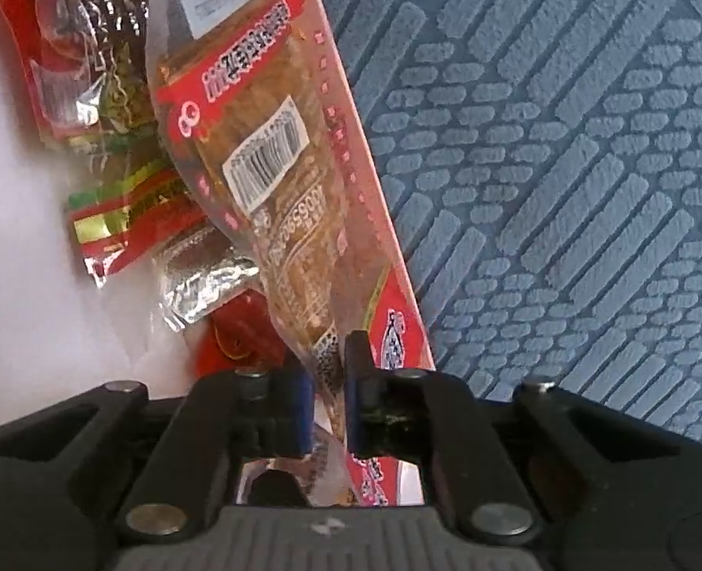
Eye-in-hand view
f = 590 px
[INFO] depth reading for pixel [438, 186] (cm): 24
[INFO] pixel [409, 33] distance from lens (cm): 20
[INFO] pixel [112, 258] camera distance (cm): 14
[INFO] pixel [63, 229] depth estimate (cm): 14
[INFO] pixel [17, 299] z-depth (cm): 13
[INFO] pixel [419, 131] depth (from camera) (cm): 23
